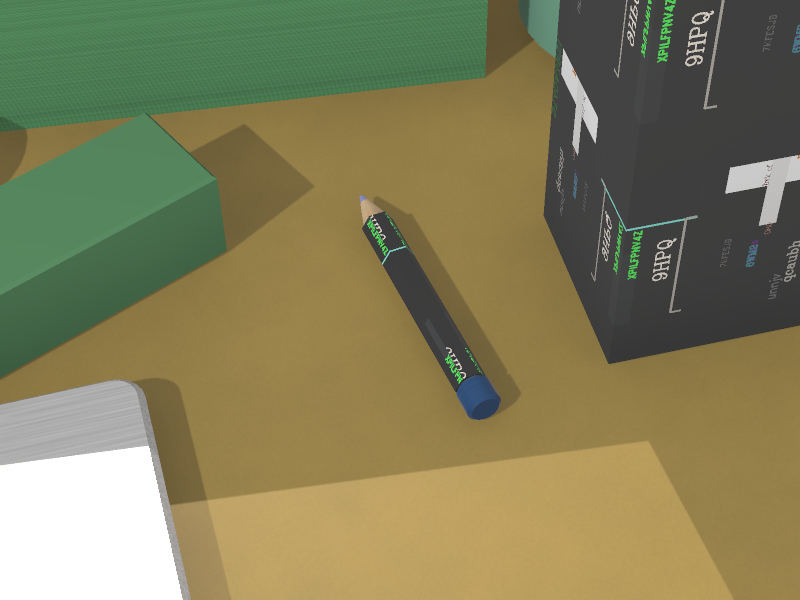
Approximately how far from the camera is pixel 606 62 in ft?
1.33

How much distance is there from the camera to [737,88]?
15.23 inches

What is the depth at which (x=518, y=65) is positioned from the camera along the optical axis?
54.5cm

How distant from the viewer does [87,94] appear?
52.0 cm

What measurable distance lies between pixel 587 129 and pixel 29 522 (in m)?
0.18

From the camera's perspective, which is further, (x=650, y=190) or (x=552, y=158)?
(x=552, y=158)

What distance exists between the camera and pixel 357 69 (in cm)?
53.0

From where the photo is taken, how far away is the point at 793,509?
1.385ft

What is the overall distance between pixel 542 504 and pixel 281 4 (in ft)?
0.60

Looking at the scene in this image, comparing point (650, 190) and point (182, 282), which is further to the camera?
point (182, 282)

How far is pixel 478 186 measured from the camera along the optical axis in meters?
0.51

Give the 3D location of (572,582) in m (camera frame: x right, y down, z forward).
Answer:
(0.044, 0.072, 0.408)

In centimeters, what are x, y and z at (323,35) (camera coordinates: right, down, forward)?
(-2.5, -8.5, 51.7)

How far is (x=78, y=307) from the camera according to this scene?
458mm

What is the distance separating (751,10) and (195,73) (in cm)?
21.1

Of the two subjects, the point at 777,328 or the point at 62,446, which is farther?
the point at 777,328

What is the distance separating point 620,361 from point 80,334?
0.16 metres

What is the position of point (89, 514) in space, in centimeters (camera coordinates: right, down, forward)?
(-7.9, 5.5, 40.9)

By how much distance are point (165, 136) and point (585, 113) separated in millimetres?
127

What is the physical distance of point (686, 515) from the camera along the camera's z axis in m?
0.42

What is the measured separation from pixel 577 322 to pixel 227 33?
0.483 feet
